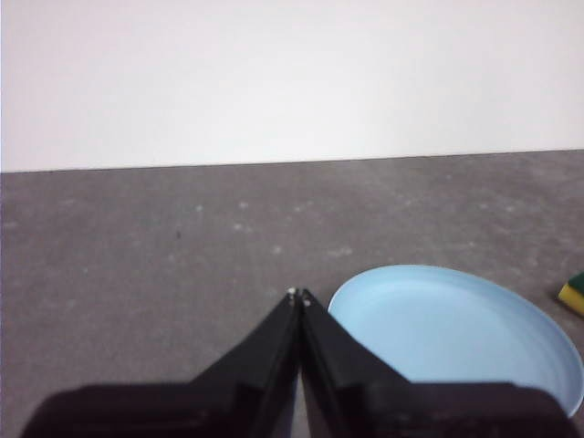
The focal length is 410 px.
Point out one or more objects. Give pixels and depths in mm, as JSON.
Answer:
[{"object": "plate", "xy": [456, 333], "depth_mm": 381}]

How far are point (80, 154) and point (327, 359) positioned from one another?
0.765 metres

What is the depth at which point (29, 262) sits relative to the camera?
46.2cm

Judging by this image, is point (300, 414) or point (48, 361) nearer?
point (300, 414)

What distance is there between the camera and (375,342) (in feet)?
1.197

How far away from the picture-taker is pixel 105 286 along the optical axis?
0.427 meters

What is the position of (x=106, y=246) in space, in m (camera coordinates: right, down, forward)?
(-0.231, 0.032, 0.499)

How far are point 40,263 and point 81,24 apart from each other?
16.00 inches

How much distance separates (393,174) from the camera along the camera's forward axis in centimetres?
78.6

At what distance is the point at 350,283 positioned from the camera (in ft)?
1.330

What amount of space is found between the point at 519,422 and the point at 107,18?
0.771m

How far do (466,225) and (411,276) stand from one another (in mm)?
211

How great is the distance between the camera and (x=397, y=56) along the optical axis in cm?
80.0

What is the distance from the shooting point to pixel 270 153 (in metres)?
0.820

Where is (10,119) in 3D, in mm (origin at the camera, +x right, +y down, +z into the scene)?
(-472, -164, 679)

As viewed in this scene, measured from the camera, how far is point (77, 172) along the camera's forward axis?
0.712 meters

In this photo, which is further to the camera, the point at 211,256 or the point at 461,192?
the point at 461,192

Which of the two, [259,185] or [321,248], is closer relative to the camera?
[321,248]
